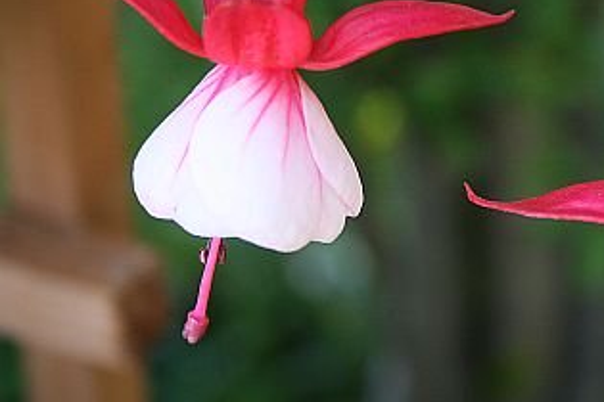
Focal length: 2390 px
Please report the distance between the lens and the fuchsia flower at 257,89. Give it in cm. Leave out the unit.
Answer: 36.0
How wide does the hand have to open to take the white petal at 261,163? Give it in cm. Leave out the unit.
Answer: 1.8
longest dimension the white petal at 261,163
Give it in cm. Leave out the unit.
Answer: 2.6
